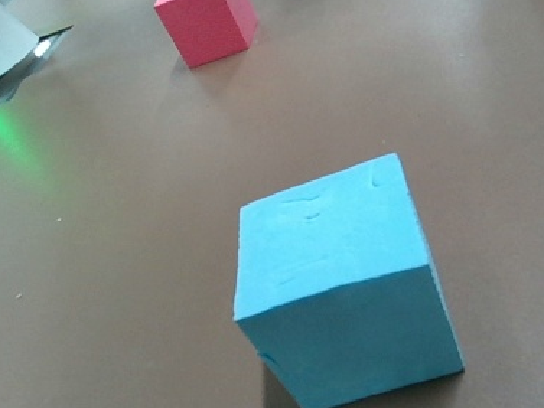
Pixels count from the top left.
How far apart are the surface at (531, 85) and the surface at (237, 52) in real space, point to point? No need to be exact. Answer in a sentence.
It comes to 27 cm.

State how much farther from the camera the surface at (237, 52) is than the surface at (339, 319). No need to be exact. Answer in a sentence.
That's about 32 cm.

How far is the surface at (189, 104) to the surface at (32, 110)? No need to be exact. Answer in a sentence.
My estimate is 23 cm.

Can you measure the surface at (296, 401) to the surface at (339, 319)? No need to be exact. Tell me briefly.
About 6 cm apart.

